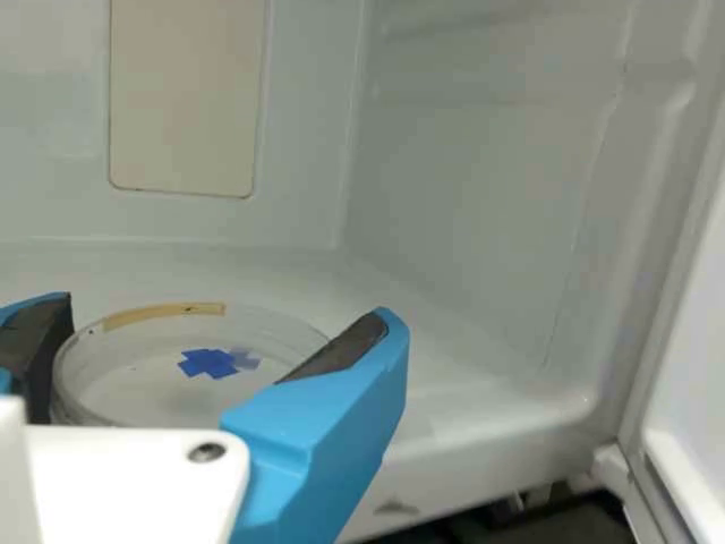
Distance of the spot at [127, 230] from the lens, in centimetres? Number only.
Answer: 37.3
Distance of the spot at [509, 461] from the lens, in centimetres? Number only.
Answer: 20.6
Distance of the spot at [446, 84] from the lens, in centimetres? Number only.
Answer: 32.2
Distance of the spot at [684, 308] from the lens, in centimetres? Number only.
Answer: 18.3
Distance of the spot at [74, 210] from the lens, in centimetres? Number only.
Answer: 35.3
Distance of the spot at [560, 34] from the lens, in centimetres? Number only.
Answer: 24.6
